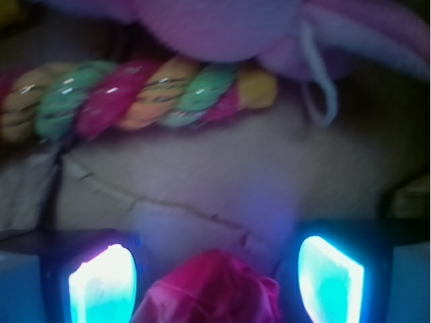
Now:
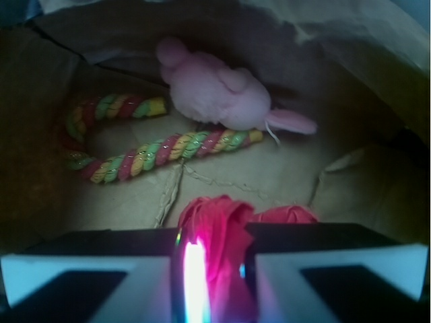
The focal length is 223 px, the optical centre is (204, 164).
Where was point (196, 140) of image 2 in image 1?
[69, 86]
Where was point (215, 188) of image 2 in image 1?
[141, 221]
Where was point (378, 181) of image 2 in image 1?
out of view
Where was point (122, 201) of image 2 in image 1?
out of view
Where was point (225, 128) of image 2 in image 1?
[170, 60]
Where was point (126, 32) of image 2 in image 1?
out of view
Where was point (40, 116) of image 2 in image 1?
out of view
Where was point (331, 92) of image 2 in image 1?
out of view
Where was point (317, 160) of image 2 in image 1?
[394, 172]
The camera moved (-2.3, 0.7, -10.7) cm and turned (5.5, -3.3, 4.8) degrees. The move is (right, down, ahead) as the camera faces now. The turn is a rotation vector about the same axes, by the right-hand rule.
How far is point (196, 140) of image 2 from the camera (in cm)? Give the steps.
Match in image 1: (69, 86)
Lens distortion: too large to triangulate
Depth by eye ≈ 15.6 cm
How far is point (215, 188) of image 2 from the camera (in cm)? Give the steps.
Match in image 1: (141, 221)
Lens distortion: small
Without the rotation = (141, 221) rotated by (-5.5, 3.3, -4.8) degrees = (159, 248)
Shift in y = 248 - 188 = 60 px
Pixels from centre = 248 - 164 = 84 px
Depth = (focal length · move down - pixels from centre · move ahead) / shift = (223 · 0.7 - 84 · (-10.7)) / 60 = (156.1 - (-898.8)) / 60 = 1054.9 / 60 = 17.6 cm
